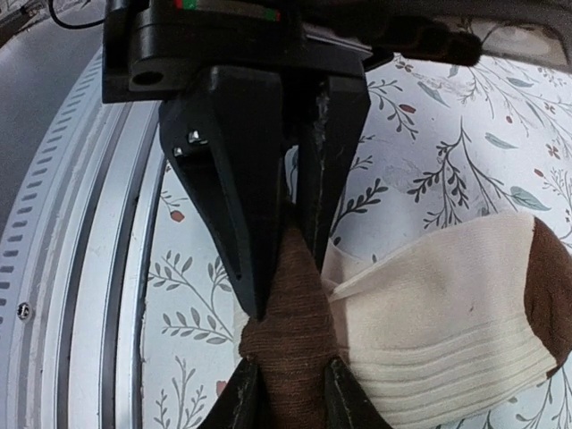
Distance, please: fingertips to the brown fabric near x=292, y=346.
~1.7 cm.
